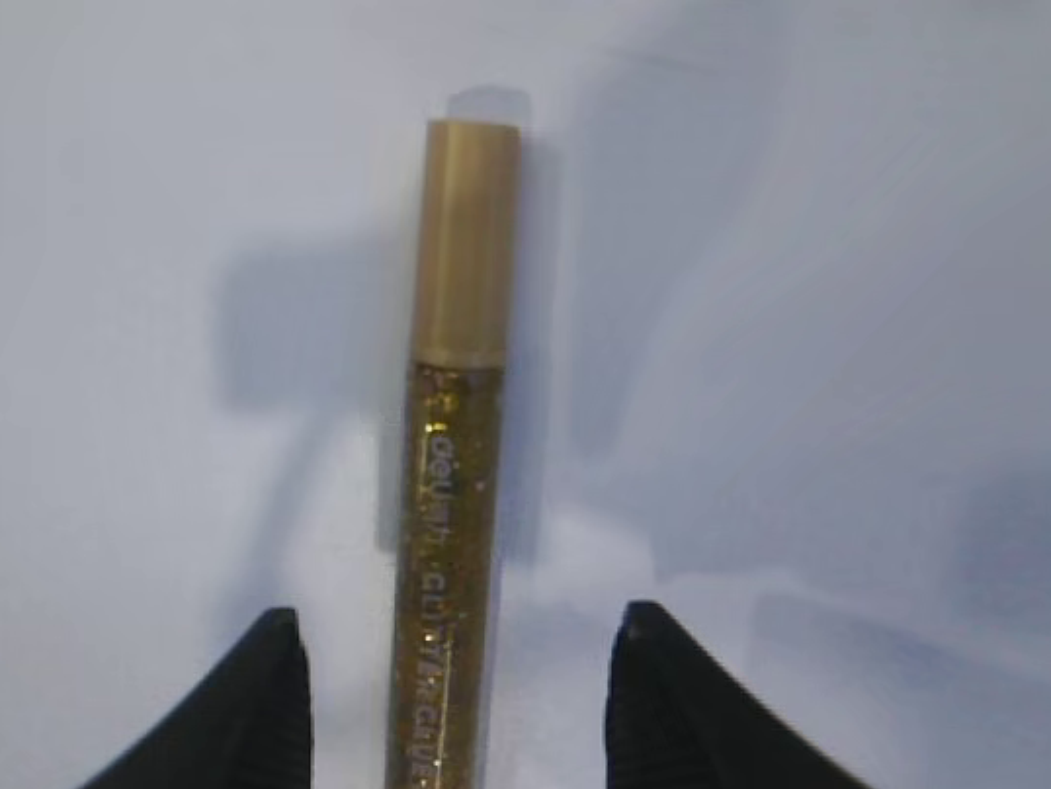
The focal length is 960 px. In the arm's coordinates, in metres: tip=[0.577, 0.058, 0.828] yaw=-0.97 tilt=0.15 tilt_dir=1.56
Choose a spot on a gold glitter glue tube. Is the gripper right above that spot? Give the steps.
Gold glitter glue tube: at (450, 588)
Going straight down, the gripper lands at: (465, 573)
Gap right in the image ≈ -0.003 m
Gap up in the image ≈ -0.002 m
Image right, in the arm's axes = (cos(yaw), sin(yaw)) = (cos(-0.97), sin(-0.97)) = (0.565, -0.825)
Image up, in the arm's axes = (-sin(yaw), cos(yaw)) = (0.825, 0.565)
Move = gap right × image right + gap up × image up = -0.003 × (0.565, -0.825) + (-0.002) × (0.825, 0.565) = (-0.003, 0.001) m
Target = tip + move = (0.577, 0.058) + (-0.003, 0.001) = (0.574, 0.059) m
Distance to move = √((-0.003)² + 0.001²) = 0.003 m
Lined up (within 0.02 m)? 0.003 < 0.02, so yes
